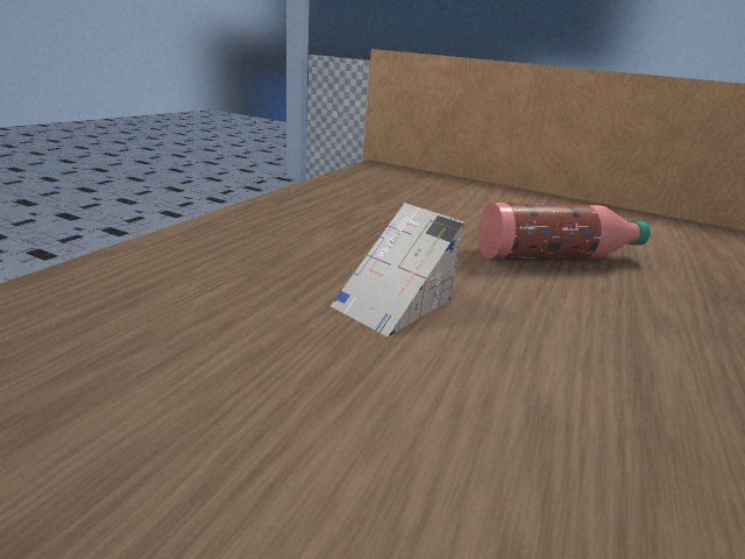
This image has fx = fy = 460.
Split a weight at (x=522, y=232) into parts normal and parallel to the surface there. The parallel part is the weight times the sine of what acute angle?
72 deg

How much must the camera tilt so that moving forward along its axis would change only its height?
64 deg

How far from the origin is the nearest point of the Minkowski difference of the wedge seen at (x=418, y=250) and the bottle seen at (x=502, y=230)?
11 centimetres

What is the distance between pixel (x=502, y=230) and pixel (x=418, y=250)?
15 centimetres

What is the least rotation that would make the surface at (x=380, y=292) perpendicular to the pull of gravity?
39 deg

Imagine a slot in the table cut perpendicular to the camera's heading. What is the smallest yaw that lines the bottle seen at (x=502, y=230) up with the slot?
10 deg

